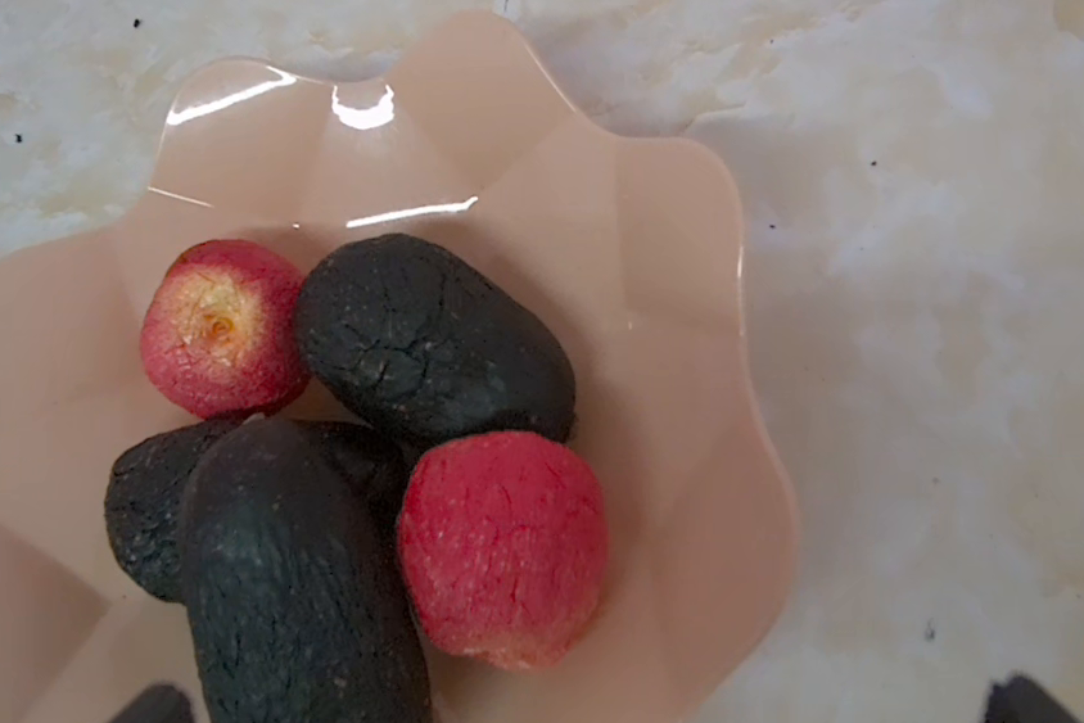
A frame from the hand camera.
In the picture, is the fruit bowl near [17, 640] further left or further right than the avocado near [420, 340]?
Answer: left
To bring the fruit bowl near [17, 640] to the red fruit near [505, 538], is the motion to the right or to the left in the image?
Answer: right
Quick check: is the red fruit near [505, 538] too wide for fingers that open to 2 centimetres?
Answer: yep
On screen, relative to the red fruit near [505, 538], is the avocado up or down?
Answer: up
